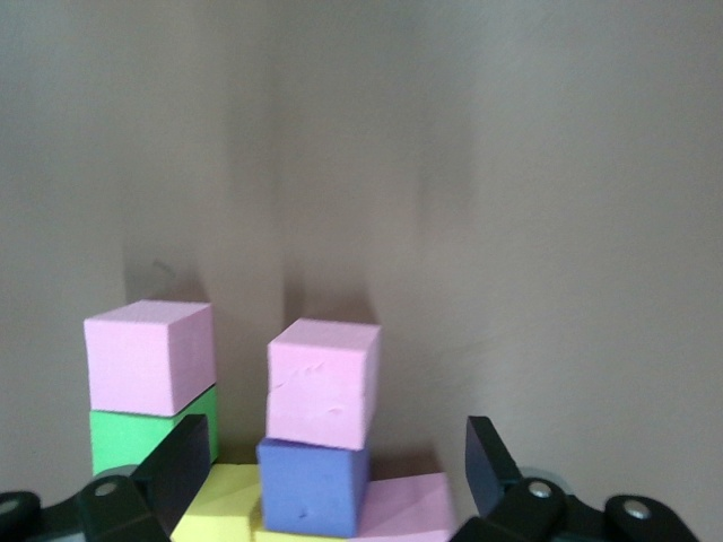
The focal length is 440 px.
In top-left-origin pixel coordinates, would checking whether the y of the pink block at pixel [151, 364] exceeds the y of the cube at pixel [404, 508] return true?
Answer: No
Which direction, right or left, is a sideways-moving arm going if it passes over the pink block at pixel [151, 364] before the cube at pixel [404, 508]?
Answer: Right
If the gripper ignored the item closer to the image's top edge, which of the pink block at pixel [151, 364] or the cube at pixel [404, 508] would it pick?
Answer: The cube
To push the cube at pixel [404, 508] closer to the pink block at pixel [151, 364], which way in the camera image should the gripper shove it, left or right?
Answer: Left
